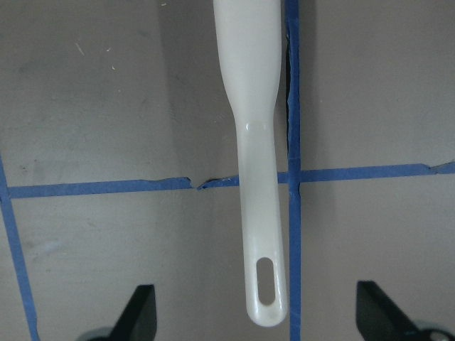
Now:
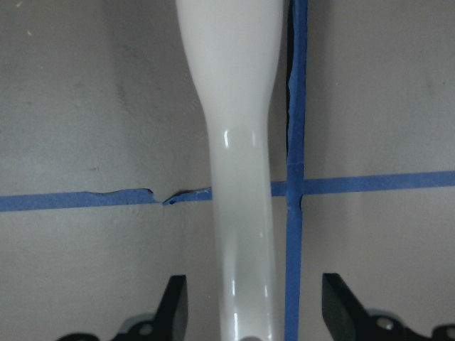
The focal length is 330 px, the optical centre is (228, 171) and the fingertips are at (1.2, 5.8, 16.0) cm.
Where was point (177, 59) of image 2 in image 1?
[211, 85]
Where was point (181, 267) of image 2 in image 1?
[210, 240]
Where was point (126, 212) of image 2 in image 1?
[170, 195]
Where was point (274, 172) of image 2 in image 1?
[278, 165]
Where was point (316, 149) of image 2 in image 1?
[309, 148]
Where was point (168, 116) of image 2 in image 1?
[204, 124]
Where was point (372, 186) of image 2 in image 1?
[351, 176]
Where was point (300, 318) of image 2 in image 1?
[301, 287]
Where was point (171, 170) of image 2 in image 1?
[204, 163]
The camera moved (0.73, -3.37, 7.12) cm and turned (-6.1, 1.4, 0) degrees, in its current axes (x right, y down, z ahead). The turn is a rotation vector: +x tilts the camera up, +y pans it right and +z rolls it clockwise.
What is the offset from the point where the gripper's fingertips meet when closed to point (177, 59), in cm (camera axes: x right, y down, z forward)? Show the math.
Match in image 1: (211, 85)
Lens distortion: small
With the camera's turn undone = (211, 85) rotated by (6.1, -1.4, 0) degrees = (202, 46)
Shift in x = 202 - 177 = 25 px
Pixels from centre = 202 - 228 = -26 px
Depth = (focal length * move right - pixels from centre * move ahead) / shift = (330 * 0.73 - (-26) * 7.12) / 25 = (240.9 - (-185.12)) / 25 = 426.02 / 25 = 17.0 cm
Right of the camera = (x - centre x) * depth / focal length = (177 - 228) * 17.0 / 330 = -2.6 cm
Down from the camera = (y - centre y) * depth / focal length = (59 - 171) * 17.0 / 330 = -5.8 cm
Offset = (right, down, depth) - fingertips = (-2.6, -5.8, 17.0) - (1.2, 5.8, 16.0) = (-3.8, -11.6, 1.0) cm
Is that point where the fingertips would close? no
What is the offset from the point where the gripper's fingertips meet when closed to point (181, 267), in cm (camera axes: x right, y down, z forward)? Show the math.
Match in image 1: (210, 240)
Lens distortion: small
With the camera's turn undone = (210, 240) rotated by (6.1, -1.4, 0) degrees = (202, 204)
Shift in y = 204 - 267 = -63 px
Pixels from centre = 204 - 171 = 33 px
Depth = (focal length * move down - pixels from centre * move ahead) / shift = (330 * (-3.37) - 33 * 7.12) / (-63) = (-1112.1 - 234.96) / (-63) = -1347.06 / (-63) = 21.4 cm
Right of the camera = (x - centre x) * depth / focal length = (181 - 228) * 21.4 / 330 = -3.0 cm
Down from the camera = (y - centre y) * depth / focal length = (267 - 171) * 21.4 / 330 = 6.2 cm
Offset = (right, down, depth) - fingertips = (-3.0, 6.2, 21.4) - (1.2, 5.8, 16.0) = (-4.2, 0.4, 5.4) cm
Is that point where the fingertips would close? no
